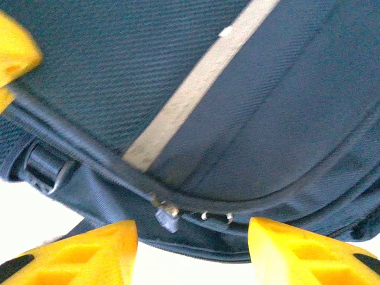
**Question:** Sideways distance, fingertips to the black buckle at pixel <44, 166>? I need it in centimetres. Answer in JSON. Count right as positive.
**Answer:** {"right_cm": -10.3}

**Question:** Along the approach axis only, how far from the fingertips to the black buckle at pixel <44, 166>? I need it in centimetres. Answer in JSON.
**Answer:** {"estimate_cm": 6.9}

